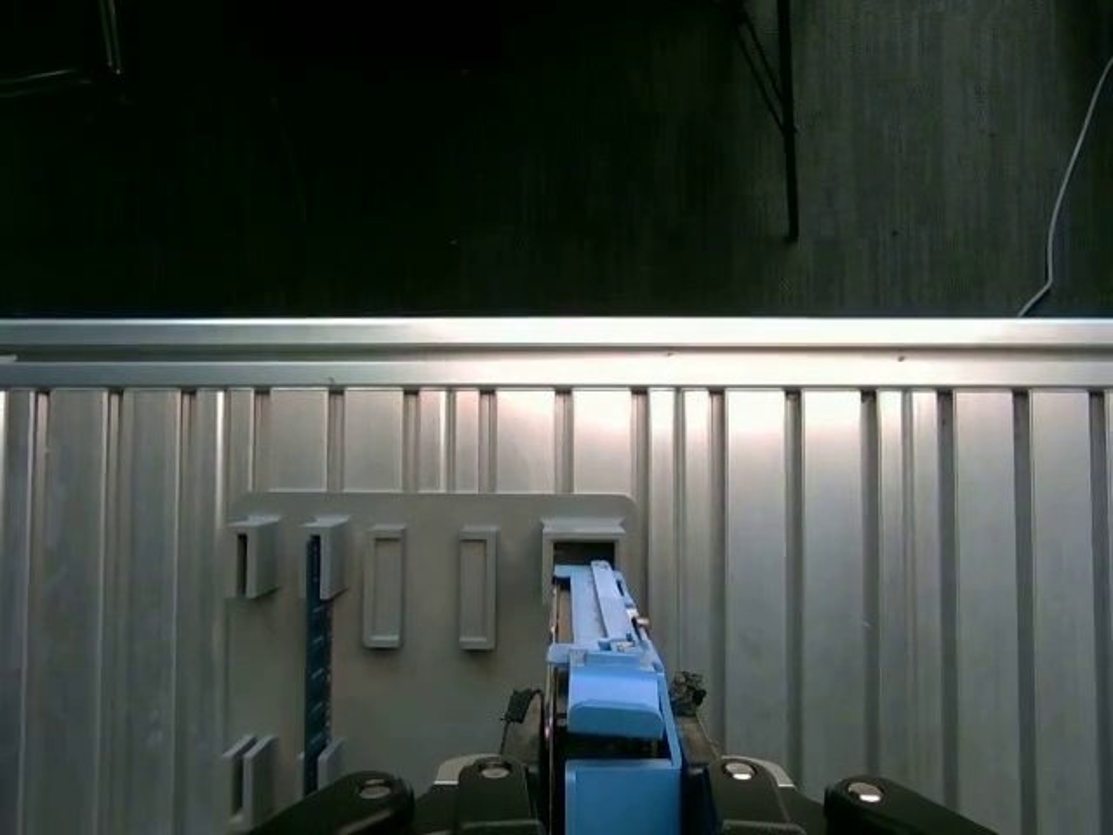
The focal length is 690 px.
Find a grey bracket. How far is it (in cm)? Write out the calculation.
Pixel: (477, 538)
Edges: (478, 526), (478, 649)
Span in the image = 649 − 526 = 123 px
Actual span ≈ 6.0 cm
Depth = focal length × actual span ÷ span in the image = 690 × 6.0 ÷ 123 = 33.7 cm
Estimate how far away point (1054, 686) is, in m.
0.348
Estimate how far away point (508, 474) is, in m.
0.354
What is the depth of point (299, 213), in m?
1.150
